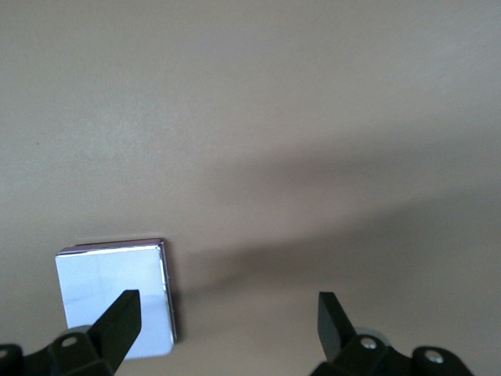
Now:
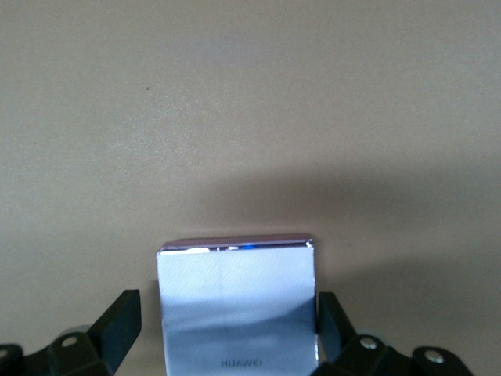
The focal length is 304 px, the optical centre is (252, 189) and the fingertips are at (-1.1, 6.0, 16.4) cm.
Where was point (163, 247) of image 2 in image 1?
[60, 251]
